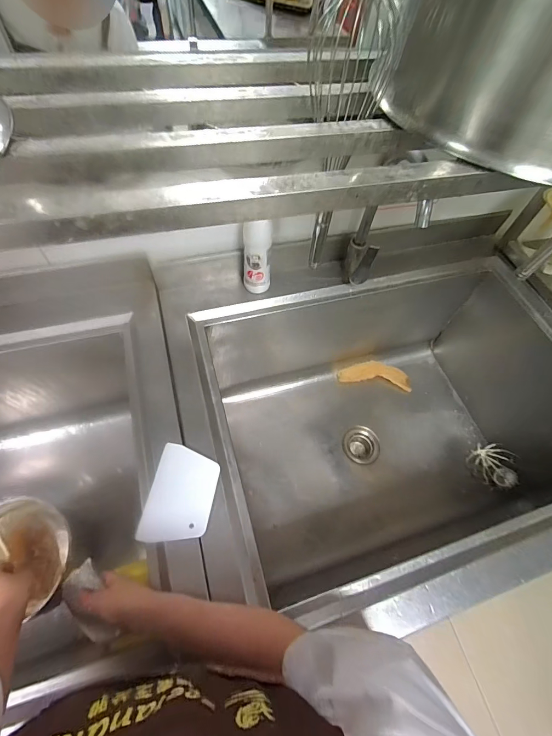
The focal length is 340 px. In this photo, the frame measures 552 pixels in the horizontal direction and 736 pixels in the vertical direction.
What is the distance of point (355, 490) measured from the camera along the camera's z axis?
1000 mm

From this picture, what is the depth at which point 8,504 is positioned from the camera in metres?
0.691

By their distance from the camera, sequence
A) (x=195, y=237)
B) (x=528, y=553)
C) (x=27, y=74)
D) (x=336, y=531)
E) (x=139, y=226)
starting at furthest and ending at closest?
(x=336, y=531), (x=195, y=237), (x=528, y=553), (x=27, y=74), (x=139, y=226)

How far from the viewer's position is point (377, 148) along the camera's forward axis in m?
0.384

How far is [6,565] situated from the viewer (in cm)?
55.6

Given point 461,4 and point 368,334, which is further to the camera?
point 368,334

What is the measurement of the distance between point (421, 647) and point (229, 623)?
1.316 m

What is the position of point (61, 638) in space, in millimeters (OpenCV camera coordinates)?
(-483, 606, 765)

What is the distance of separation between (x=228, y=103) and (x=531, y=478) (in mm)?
1152

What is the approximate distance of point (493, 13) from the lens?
309 millimetres

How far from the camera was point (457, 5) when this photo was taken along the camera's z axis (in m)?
0.318

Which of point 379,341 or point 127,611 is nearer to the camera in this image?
point 127,611

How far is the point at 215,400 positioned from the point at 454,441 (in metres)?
0.849

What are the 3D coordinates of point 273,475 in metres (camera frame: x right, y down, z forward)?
(-0.008, 0.312, 0.986)

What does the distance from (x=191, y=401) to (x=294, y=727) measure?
0.477 m

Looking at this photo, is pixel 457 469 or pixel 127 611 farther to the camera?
pixel 457 469

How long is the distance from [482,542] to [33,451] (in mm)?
1127

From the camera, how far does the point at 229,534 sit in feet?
1.771

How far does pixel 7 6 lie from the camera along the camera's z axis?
0.641 meters

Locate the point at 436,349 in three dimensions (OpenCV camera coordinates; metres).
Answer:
(0.578, -0.067, 1.227)

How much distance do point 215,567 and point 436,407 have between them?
91.1 cm

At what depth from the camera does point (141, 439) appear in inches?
24.14

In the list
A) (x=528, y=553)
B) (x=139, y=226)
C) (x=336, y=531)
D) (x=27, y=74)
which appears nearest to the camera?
(x=139, y=226)
